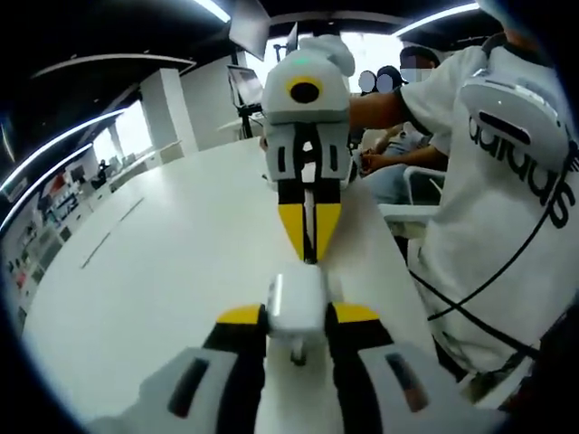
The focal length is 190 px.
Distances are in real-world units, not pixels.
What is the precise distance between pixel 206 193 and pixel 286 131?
0.804 feet

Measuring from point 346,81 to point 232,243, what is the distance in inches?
8.02

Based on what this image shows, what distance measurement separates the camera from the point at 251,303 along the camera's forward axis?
14.3cm

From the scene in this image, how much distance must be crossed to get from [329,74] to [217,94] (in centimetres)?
562.2

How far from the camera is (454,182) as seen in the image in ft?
0.832

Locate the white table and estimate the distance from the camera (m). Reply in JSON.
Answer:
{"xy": [154, 262], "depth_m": 0.200}

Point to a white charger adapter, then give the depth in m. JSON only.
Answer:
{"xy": [295, 306], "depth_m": 0.095}

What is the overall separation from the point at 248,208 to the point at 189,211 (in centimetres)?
12.3

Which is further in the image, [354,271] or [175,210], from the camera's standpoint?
[175,210]

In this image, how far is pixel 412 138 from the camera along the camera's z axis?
2.841ft

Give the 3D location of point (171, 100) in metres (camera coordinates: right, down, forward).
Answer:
(-2.847, -2.678, 3.148)

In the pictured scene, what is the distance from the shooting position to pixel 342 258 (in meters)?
0.166

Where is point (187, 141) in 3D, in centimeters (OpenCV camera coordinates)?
(-260.4, -182.6, 391.2)

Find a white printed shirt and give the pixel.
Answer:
[507, 199]

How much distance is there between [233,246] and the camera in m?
0.205

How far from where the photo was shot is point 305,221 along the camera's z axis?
0.532 ft

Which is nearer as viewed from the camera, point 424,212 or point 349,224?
point 349,224

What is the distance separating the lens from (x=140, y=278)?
177 millimetres

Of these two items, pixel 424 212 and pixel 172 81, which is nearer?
pixel 424 212

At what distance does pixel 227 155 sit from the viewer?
1.908ft
